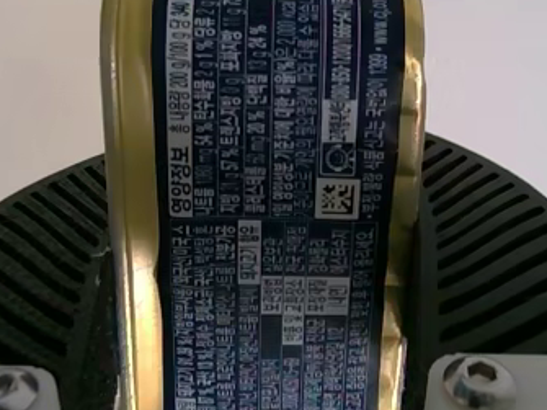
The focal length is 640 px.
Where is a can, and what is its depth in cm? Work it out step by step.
Position in the image: (263, 85)
Edge pixels: (110, 205), (417, 205)
Span in the image = 417 - 110 = 307 px
Physical span ≈ 4.7 cm
Depth = focal length × physical span / span in the image = 640 × 4.7 / 307 = 9.8 cm
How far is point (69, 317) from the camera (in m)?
0.083
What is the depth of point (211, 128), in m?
0.094
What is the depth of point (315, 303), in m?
0.103
